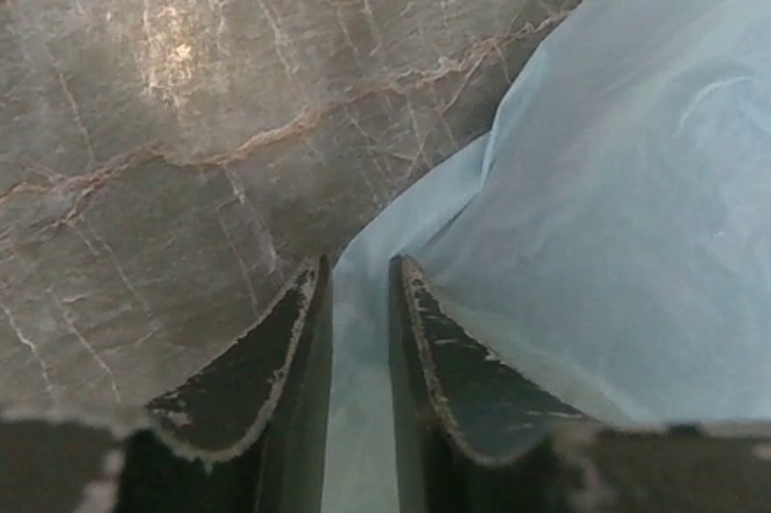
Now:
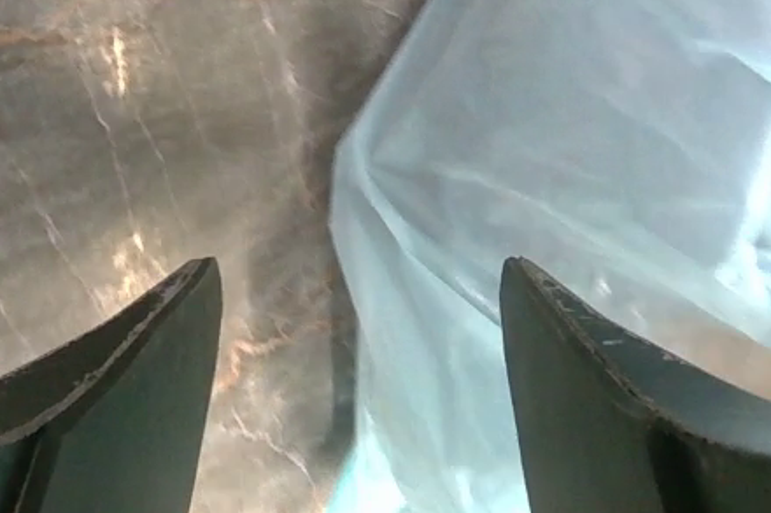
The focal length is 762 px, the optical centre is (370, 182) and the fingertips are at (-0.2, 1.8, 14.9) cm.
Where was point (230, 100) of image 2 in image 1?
[193, 291]
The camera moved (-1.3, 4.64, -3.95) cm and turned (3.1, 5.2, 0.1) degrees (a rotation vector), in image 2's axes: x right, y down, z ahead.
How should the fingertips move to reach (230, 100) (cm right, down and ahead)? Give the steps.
In image 1: (193, 291)
Lens distortion: small
Corrected for the turn = (193, 291) rotated by (-3.1, -5.2, -0.1) degrees = (116, 337)
Parallax in y = 337 - 100 = 237 px
Pixels from centre = 337 - 182 = 155 px
Depth = (focal length * move down - pixels from centre * move ahead) / parallax = (762 * 4.64 - 155 * (-3.95)) / 237 = (3535.68 - (-612.25)) / 237 = 4147.93 / 237 = 17.5 cm
Right of the camera = (x - centre x) * depth / focal length = (230 - 370) * 17.5 / 762 = -3.2 cm
Down from the camera = (y - centre y) * depth / focal length = (100 - 182) * 17.5 / 762 = -1.9 cm
Offset = (right, down, depth) - fingertips = (-3.2, -1.9, 17.5) - (-0.2, 1.8, 14.9) = (-3.0, -3.7, 2.6) cm
Between the fingers? no
